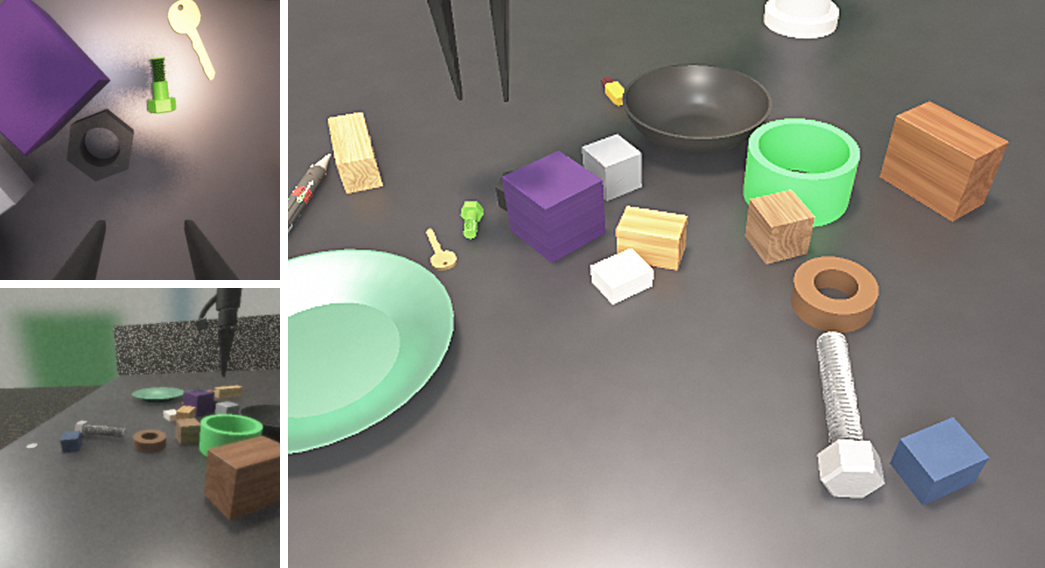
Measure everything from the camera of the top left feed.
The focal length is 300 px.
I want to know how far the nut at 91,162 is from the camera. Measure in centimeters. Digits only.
19
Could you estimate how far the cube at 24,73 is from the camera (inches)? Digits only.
6
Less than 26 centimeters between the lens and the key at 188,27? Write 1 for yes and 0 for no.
1
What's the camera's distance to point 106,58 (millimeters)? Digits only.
192
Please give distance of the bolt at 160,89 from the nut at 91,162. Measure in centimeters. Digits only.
6
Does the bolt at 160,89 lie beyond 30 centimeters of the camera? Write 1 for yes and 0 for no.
0
